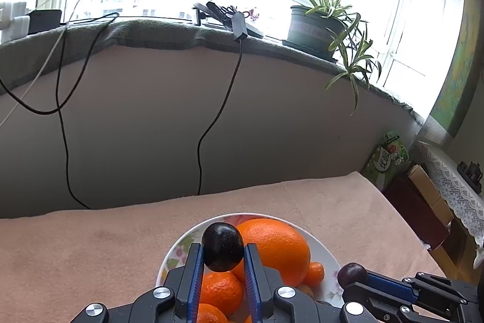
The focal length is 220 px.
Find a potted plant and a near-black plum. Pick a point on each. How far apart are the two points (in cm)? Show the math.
Potted plant: at (319, 27), depth: about 36.4 cm
Near-black plum: at (222, 247), depth: about 11.5 cm
Gap in the image plane: about 44.6 cm
Depth gap = 36.4 - 11.5 = 24.9 cm
Distance = sqrt(gap in the image plane^2 + depth gap^2) = sqrt(44.6^2 + 24.9^2) = 51.1 cm
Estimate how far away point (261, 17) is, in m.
0.912
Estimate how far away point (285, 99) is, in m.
0.404
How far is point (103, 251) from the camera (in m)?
0.194
